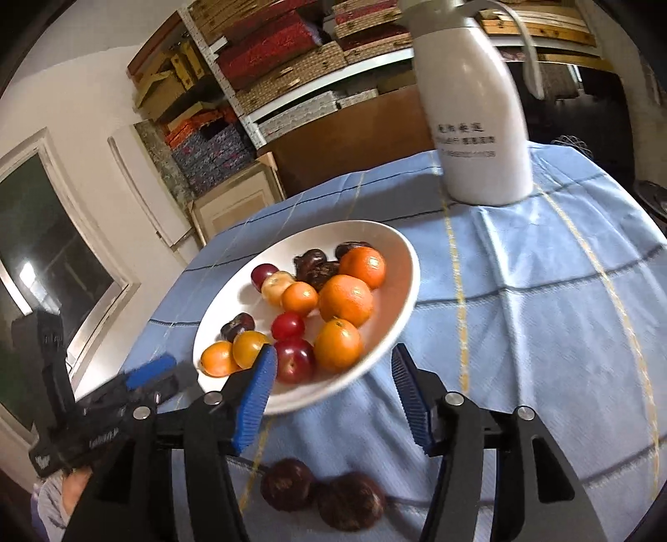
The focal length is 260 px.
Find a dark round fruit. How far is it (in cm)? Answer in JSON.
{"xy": [288, 484], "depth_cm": 12.9}
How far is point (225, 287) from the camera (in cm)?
33.1
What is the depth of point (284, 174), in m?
1.147
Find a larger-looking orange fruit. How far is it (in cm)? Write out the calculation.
Pixel: (346, 298)
Opposite edges: (320, 294), (373, 305)
Span in the image = √((373 - 320)² + (305 - 294)²) = 54 px
Actual span ≈ 4.4 cm
Distance from the camera = focal length × actual span / span in the image = 260 × 4.4 / 54 = 21.2 cm
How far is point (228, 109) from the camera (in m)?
1.160
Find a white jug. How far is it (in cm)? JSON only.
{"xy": [471, 102], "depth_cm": 20.5}
